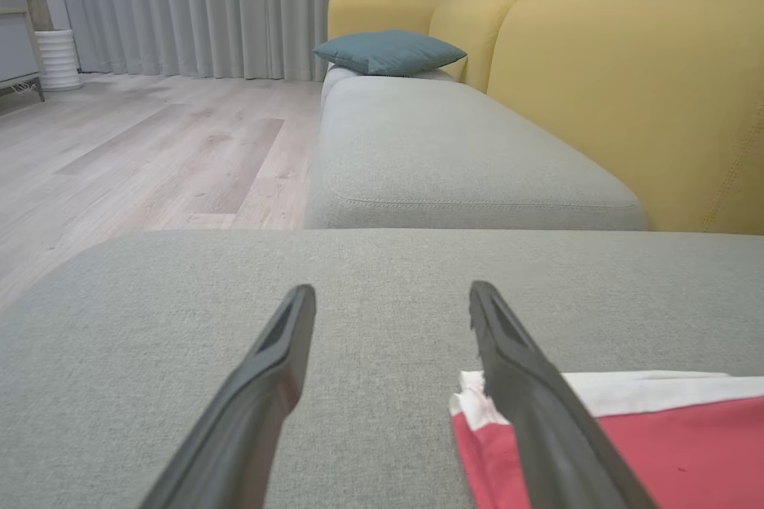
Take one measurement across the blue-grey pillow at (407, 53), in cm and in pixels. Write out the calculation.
Actual size ≈ 63.9 cm
Endpoints: (315, 53), (465, 53)
Size in pixels = 465 − 315 = 150 px
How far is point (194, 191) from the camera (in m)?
1.35
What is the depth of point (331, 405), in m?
0.23
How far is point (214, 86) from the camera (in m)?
2.99
